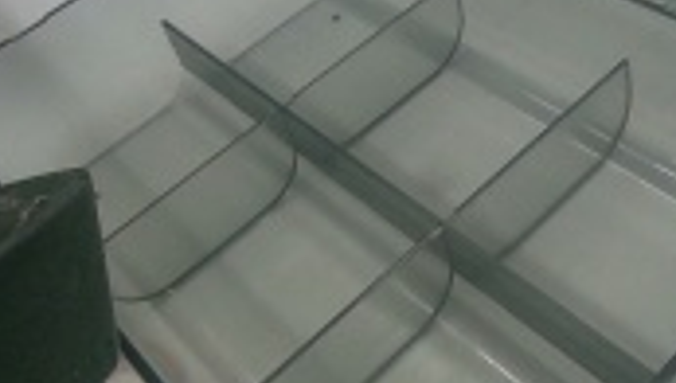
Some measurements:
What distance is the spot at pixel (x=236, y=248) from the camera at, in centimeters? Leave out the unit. 22.0
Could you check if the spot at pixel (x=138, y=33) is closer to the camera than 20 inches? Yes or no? Yes
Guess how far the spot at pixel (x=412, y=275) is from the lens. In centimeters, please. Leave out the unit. 17.4
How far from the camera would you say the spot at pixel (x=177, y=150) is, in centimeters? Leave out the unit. 25.1
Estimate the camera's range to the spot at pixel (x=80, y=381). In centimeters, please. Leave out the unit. 8.5
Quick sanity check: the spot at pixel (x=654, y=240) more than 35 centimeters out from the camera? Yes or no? No
